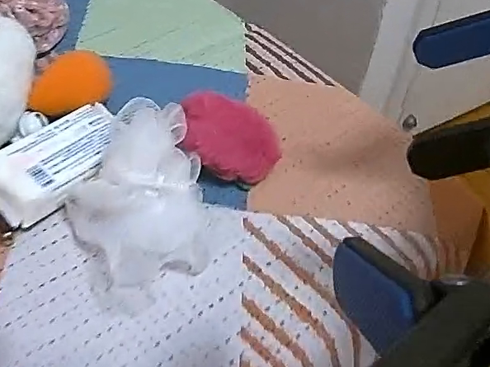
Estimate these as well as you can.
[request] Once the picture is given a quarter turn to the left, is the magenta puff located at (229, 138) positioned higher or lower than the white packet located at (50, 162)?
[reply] Higher
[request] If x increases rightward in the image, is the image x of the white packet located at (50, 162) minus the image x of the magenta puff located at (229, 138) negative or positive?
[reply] Negative
